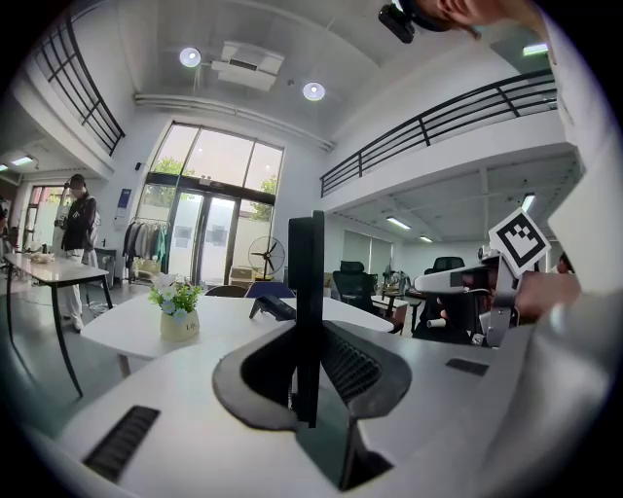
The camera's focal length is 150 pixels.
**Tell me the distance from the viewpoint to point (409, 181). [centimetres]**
About 196.4 centimetres from the camera.

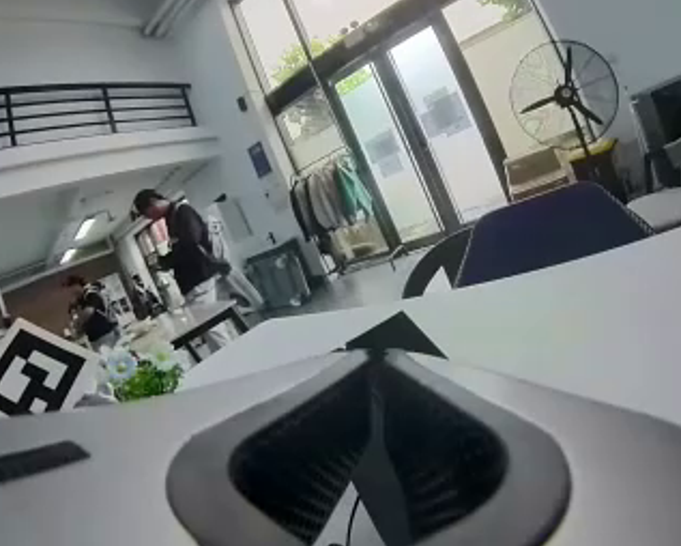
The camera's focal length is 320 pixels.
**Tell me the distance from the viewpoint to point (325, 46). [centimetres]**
About 342.3 centimetres from the camera.

